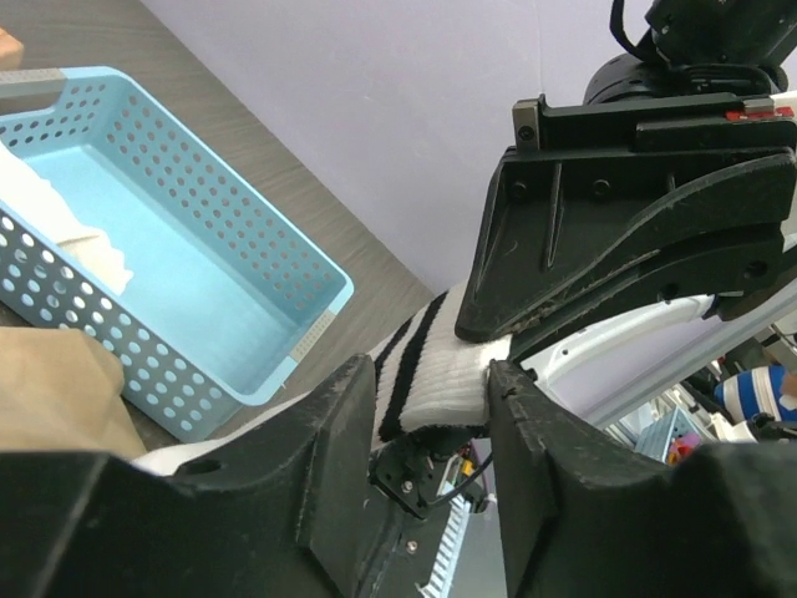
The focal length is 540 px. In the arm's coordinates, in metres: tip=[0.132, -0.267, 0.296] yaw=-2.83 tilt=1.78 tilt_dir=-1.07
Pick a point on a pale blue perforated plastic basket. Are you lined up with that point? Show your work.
Pale blue perforated plastic basket: pixel (223, 310)
Where the gripper would land if it went straight down: (391, 400)
Offset right in the picture: about -0.025 m
Offset up in the picture: about 0.296 m
Picture right, in the arm's axes = (cos(yaw), sin(yaw)) = (cos(-2.83), sin(-2.83)) = (-0.952, -0.307)
Picture up, in the arm's axes = (-sin(yaw), cos(yaw)) = (0.307, -0.952)
Move = offset right * picture right + offset up * picture up = -0.025 * (-0.952, -0.307) + 0.296 * (0.307, -0.952) = (0.115, -0.274) m
Goal = tip + move = (0.132, -0.267) + (0.115, -0.274) = (0.247, -0.541) m
Length of the move = sqrt(0.115^2 + (-0.274)^2) = 0.297 m
Lined up (within 0.02 m)? 0.297 >= 0.02, so no
